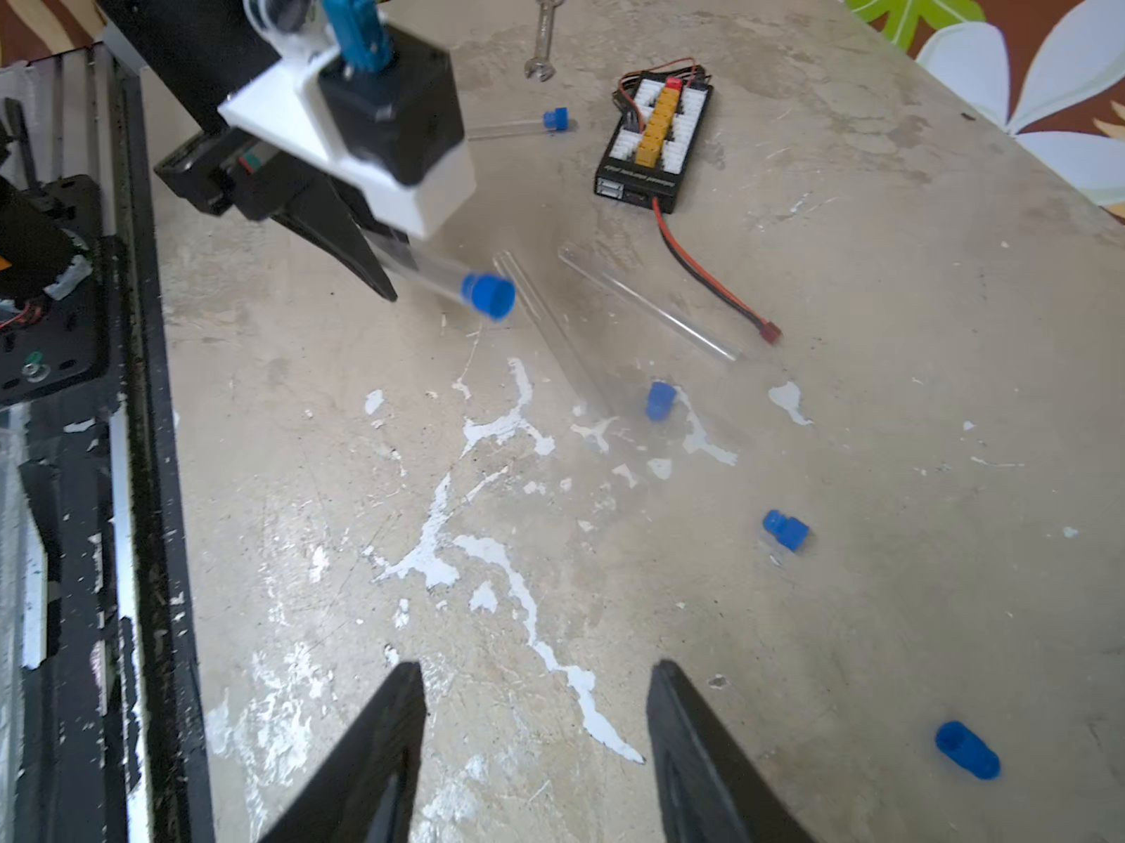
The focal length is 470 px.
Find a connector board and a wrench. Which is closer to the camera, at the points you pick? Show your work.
Connector board: pixel (640, 173), depth ≈ 37.4 cm
Wrench: pixel (537, 68), depth ≈ 46.0 cm
Comparison: 37.4 < 46.0
Closer: connector board
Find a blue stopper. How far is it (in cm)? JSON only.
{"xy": [959, 745], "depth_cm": 22.2}
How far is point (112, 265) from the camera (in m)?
0.367
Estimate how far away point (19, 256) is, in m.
0.313
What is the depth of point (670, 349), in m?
0.327
